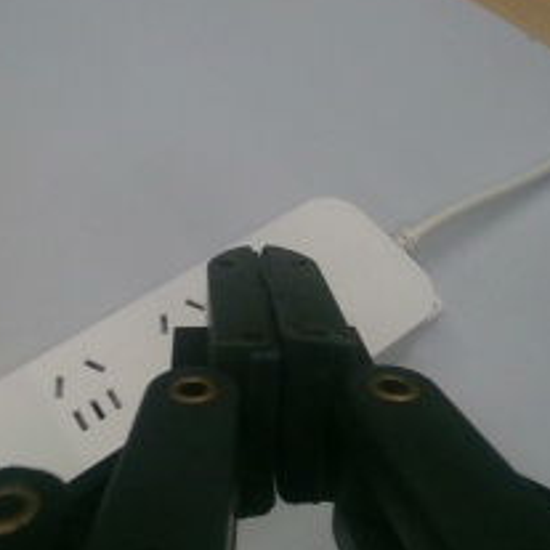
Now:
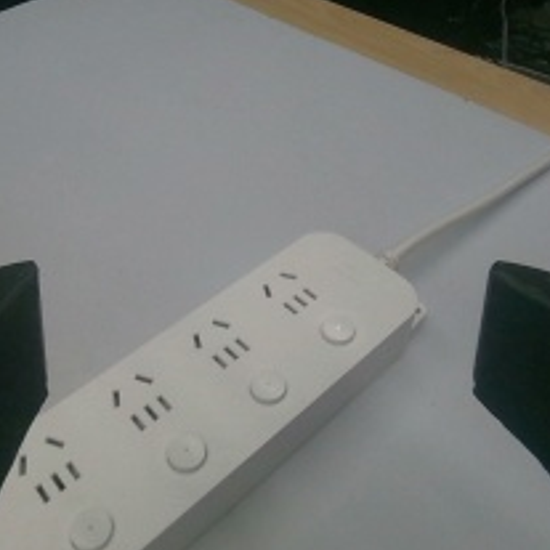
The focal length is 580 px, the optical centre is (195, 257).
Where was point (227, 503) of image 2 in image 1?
hidden
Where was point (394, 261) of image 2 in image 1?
[413, 242]
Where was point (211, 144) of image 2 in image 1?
[219, 63]
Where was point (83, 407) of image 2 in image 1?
[18, 394]
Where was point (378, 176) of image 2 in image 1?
[412, 125]
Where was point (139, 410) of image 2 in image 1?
[84, 405]
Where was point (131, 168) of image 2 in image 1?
[122, 84]
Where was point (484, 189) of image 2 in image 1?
[536, 156]
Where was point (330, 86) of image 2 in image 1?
[372, 2]
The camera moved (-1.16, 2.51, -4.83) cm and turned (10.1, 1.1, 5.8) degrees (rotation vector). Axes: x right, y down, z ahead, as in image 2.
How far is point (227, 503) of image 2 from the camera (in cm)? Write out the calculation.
In image 1: hidden, so can't triangulate
Depth by eye: about 22.2 cm
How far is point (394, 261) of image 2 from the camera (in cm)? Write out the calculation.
In image 1: (413, 242)
Lens distortion: small
With the camera's turn undone = (413, 242) rotated by (-10.1, -1.1, -5.8) degrees = (405, 323)
Shift in y = 323 - 261 = 62 px
Pixels from centre = 323 - 257 = 66 px
Depth = (focal length * move down - pixels from centre * move ahead) / shift = (580 * 2.51 - 66 * (-4.83)) / 62 = (1455.8 - (-318.78)) / 62 = 1774.58 / 62 = 28.6 cm
